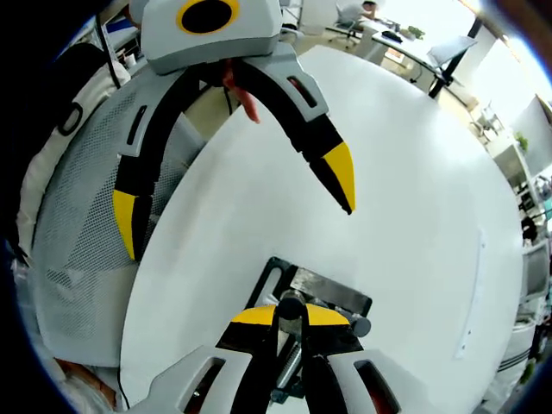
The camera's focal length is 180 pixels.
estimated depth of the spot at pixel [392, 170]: 10.2 in.
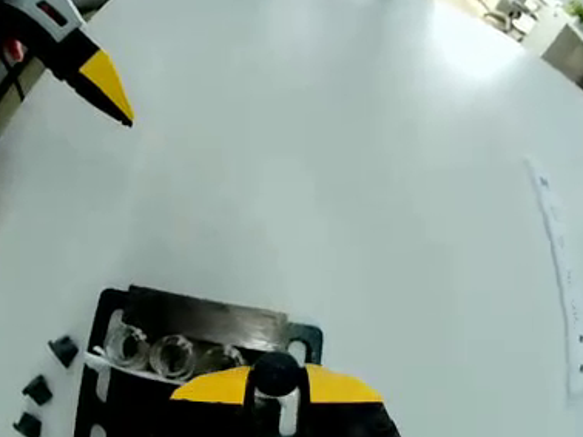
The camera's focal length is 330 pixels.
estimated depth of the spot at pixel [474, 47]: 18.4 in.
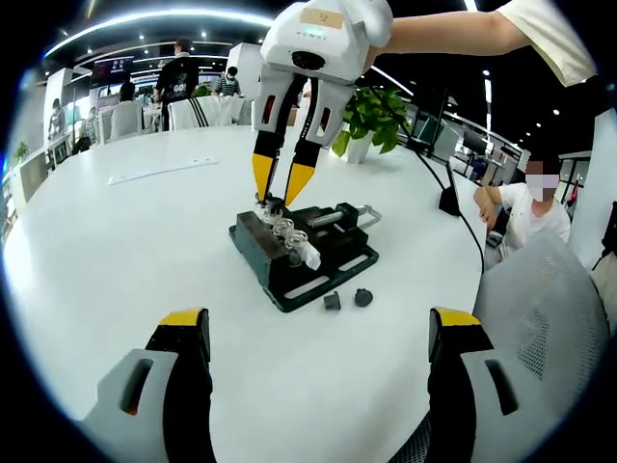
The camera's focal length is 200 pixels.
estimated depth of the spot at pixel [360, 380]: 4.9 in.
